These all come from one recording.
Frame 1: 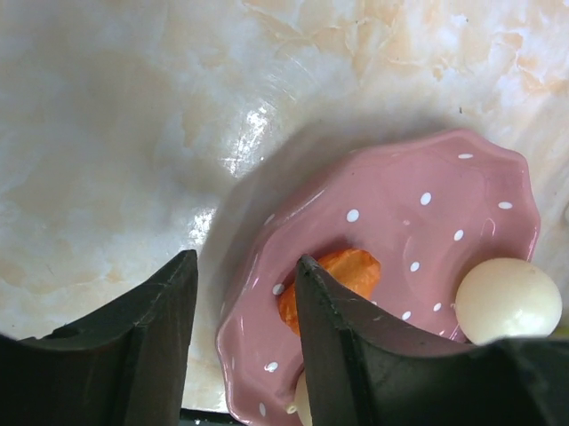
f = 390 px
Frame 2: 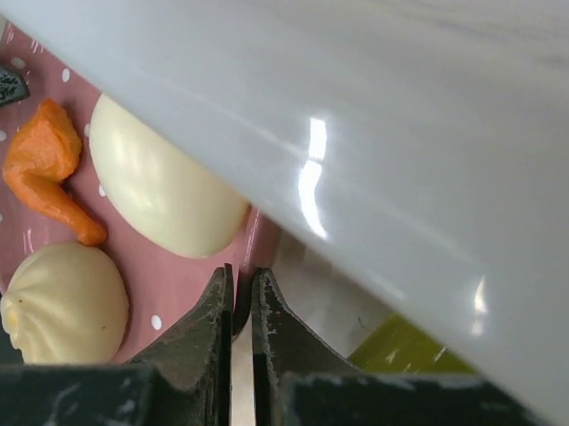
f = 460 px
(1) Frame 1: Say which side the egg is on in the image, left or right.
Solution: right
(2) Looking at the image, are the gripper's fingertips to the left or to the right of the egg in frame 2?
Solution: right
